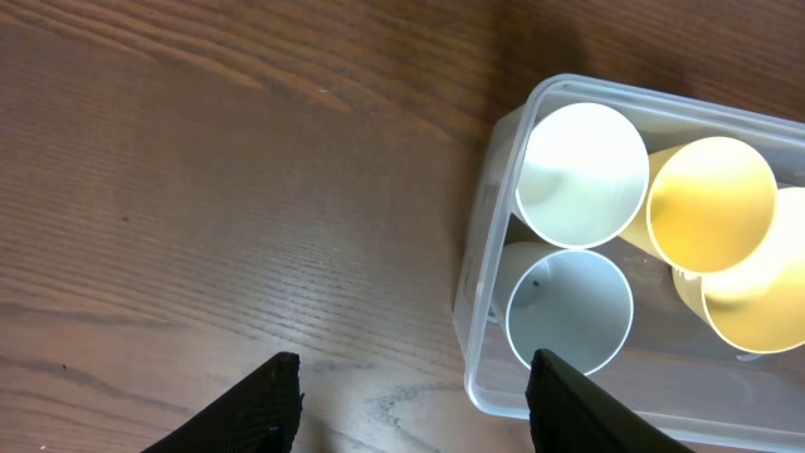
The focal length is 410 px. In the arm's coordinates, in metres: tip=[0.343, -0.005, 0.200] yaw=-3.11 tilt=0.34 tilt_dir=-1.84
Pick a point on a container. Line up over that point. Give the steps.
Container: at (720, 395)
Where the gripper would land: (374, 235)
Gap right in the picture ≈ 0.300 m
Gap up in the picture ≈ -0.145 m
Picture right, in the arm's axes = (cos(yaw), sin(yaw)) = (cos(-3.11), sin(-3.11)) = (-1.000, -0.032)
Picture up, in the arm's axes = (-sin(yaw), cos(yaw)) = (0.032, -1.000)
Move = gap right · picture right + gap up · picture up = 0.300 · (-1.000, -0.032) + (-0.145) · (0.032, -1.000) = (-0.305, 0.135) m
Goal = tip + move = (0.343, -0.005) + (-0.305, 0.135) = (0.038, 0.130) m
Length of the move = √((-0.305)² + 0.135²) = 0.334 m
Lined up already (within 0.02 m)? 0.334 ≥ 0.02, so no
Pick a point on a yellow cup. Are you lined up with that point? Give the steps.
Yellow cup: at (699, 227)
Where the gripper would land: (374, 235)
Gap right in the picture ≈ 0.201 m
Gap up in the picture ≈ 0.015 m
Picture right, in the arm's axes = (cos(yaw), sin(yaw)) = (cos(-3.11), sin(-3.11)) = (-1.000, -0.032)
Picture up, in the arm's axes = (-sin(yaw), cos(yaw)) = (0.032, -1.000)
Move = gap right · picture right + gap up · picture up = 0.201 · (-1.000, -0.032) + 0.015 · (0.032, -1.000) = (-0.201, -0.021) m
Goal = tip + move = (0.343, -0.005) + (-0.201, -0.021) = (0.142, -0.026) m
Length of the move = √((-0.201)² + (-0.021)²) = 0.202 m
Lined up (within 0.02 m)? 0.202 ≥ 0.02, so no
